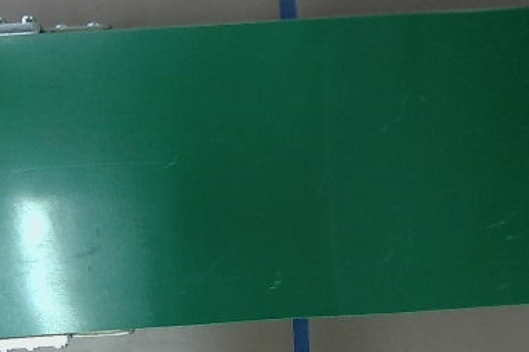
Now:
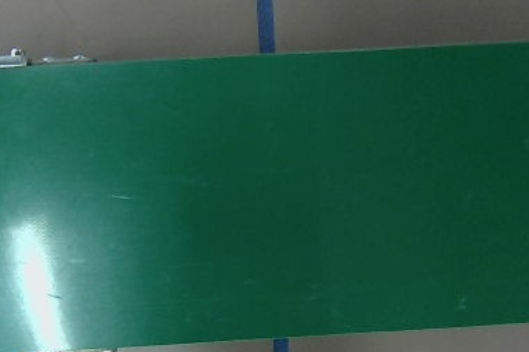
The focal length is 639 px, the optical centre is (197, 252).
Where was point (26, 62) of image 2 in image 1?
[38, 30]
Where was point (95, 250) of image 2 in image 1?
[112, 228]
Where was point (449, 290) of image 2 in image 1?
[480, 268]
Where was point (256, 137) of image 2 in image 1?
[279, 108]
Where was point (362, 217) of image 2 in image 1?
[390, 192]
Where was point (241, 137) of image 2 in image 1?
[263, 108]
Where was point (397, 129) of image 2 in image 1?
[427, 99]
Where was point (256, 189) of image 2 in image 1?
[279, 163]
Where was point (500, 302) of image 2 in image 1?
out of view
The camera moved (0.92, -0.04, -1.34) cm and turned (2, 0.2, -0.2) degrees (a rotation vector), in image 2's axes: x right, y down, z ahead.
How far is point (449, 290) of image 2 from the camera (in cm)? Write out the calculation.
Match in image 1: (480, 268)
Lens distortion: small
Corrected for the turn = (480, 268) rotated by (-2, -0.2, 0.2) degrees = (478, 291)
Disparity in x = 478 - 449 = 29 px
Pixels from centre = 478 - 197 = 281 px
Depth = (focal length · move right - pixels from centre · move ahead) / disparity = (639 · 0.92 - 281 · (-1.34)) / 29 = (587.88 - (-376.54)) / 29 = 964.42 / 29 = 33.3 cm
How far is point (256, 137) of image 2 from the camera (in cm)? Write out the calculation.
Match in image 1: (279, 108)
Lens distortion: small
Corrected for the turn = (279, 108) rotated by (-2, -0.2, 0.2) degrees = (277, 132)
Disparity in x = 277 - 256 = 21 px
Pixels from centre = 277 - 197 = 80 px
Depth = (focal length · move right - pixels from centre · move ahead) / disparity = (639 · 0.92 - 80 · (-1.34)) / 21 = (587.88 - (-107.2)) / 21 = 695.08 / 21 = 33.1 cm
